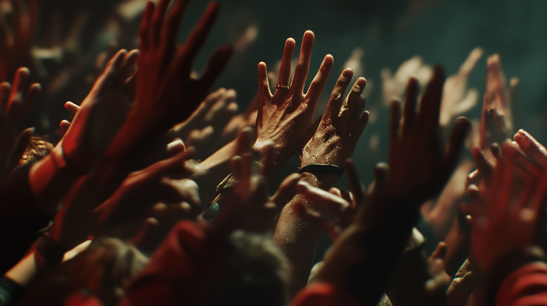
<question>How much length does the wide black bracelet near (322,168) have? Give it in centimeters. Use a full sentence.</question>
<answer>Taking its longest dimension, the wide black bracelet near (322,168) measures about 5.9 cm.</answer>
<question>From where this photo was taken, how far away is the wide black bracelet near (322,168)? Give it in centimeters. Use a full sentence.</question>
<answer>The image puts the wide black bracelet near (322,168) at a depth of 46.1 cm.</answer>
